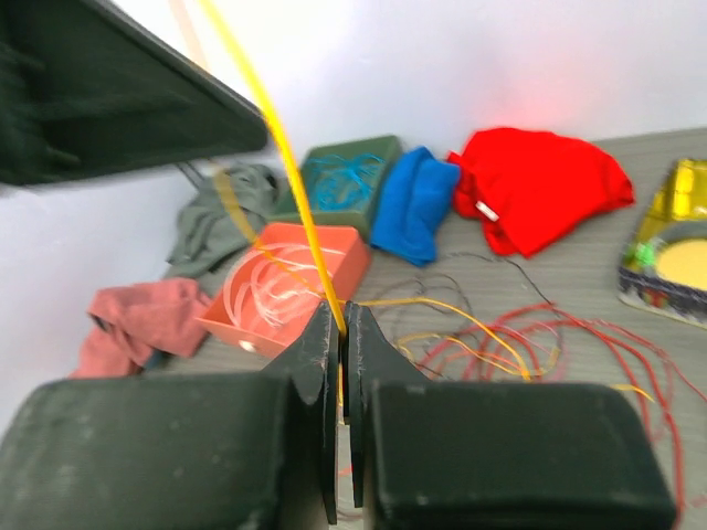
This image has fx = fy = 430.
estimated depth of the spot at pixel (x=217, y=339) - 664 millimeters
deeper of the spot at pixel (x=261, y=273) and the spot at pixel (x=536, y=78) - The spot at pixel (x=261, y=273)
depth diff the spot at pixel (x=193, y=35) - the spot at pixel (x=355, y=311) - 570 millimeters
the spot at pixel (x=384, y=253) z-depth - 636 millimeters
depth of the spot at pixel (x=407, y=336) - 528 millimeters
